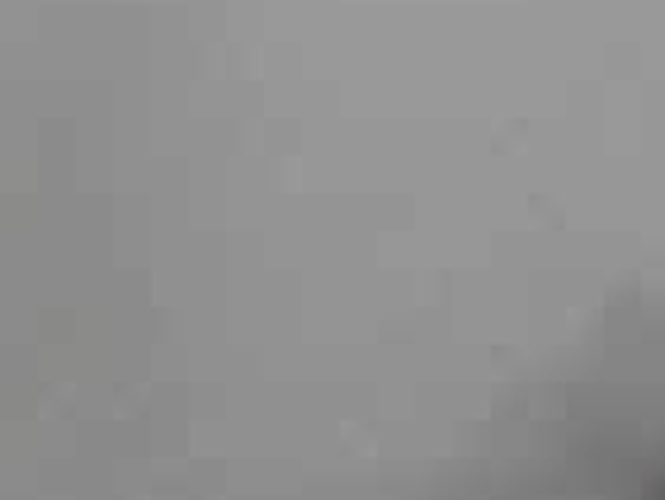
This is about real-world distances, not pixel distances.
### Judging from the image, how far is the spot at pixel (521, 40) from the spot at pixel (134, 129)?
0.045 m

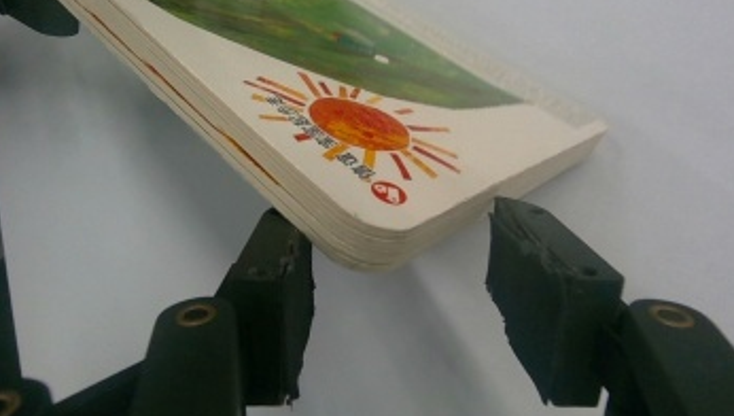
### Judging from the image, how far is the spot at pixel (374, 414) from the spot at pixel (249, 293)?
0.086 m

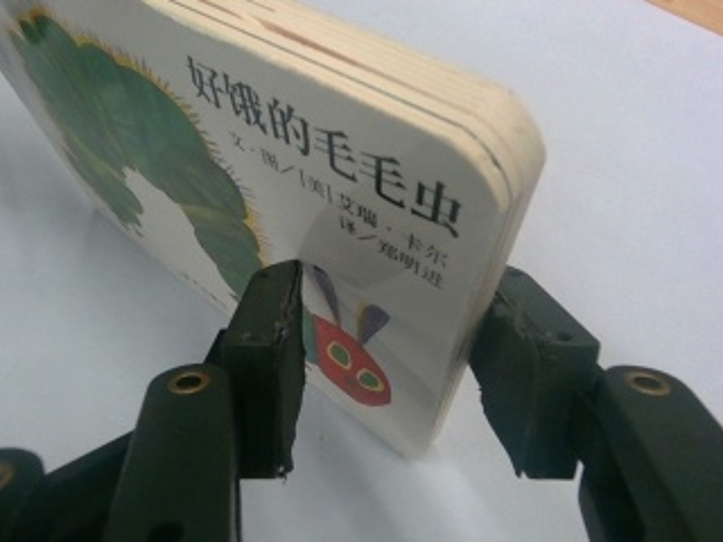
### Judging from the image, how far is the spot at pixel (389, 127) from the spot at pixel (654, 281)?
0.175 m

